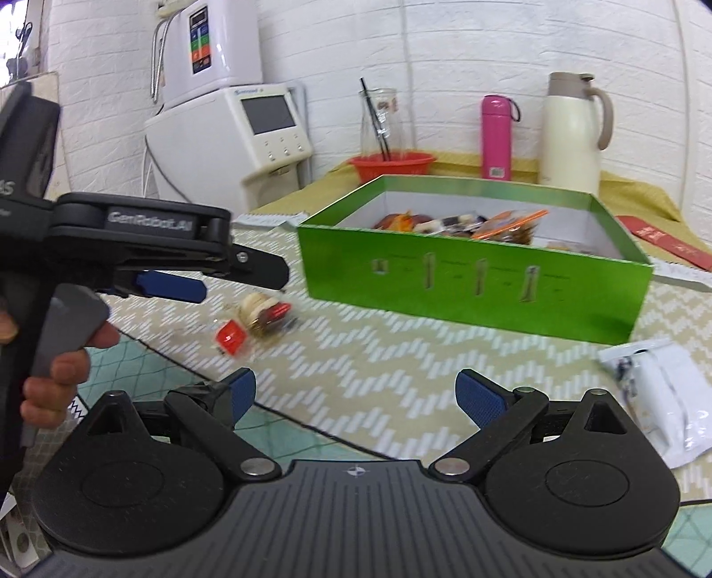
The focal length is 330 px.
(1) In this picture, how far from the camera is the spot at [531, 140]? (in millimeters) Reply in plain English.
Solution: Looking through the camera, the spot at [531, 140] is about 590 millimetres away.
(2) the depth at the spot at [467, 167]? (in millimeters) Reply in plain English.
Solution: The photo places the spot at [467, 167] at a depth of 674 millimetres.
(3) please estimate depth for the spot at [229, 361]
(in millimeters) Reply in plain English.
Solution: The range from the camera to the spot at [229, 361] is 230 millimetres.
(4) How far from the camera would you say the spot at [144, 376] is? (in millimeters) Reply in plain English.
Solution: The spot at [144, 376] has a depth from the camera of 217 millimetres.
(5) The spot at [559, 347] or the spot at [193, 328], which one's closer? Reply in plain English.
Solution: Of the spot at [193, 328] and the spot at [559, 347], the one in front from the camera's view is the spot at [559, 347].
